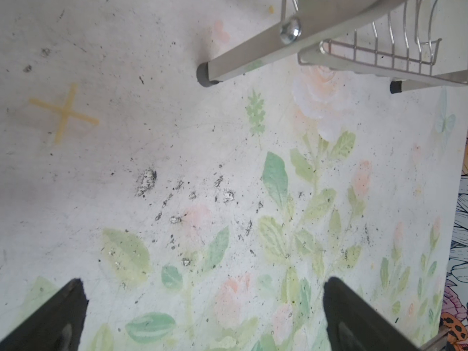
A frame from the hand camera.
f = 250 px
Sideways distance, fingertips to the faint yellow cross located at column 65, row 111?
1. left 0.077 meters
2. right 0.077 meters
1
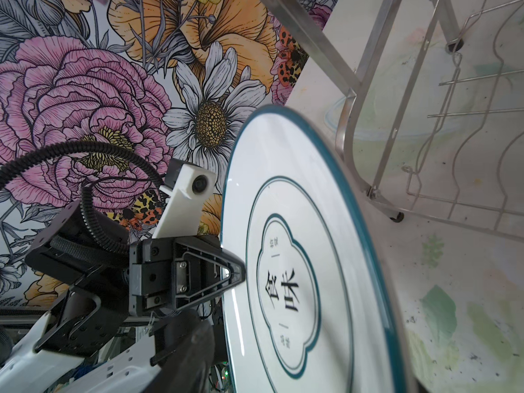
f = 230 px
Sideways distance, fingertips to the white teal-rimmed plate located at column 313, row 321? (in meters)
right 0.015 meters
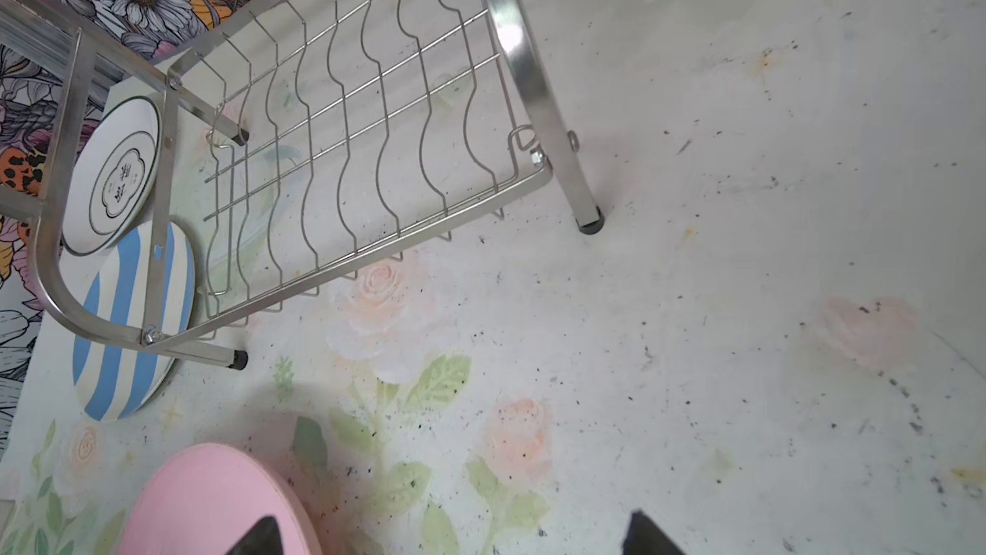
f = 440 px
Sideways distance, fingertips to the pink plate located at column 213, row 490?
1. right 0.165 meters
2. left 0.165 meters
2
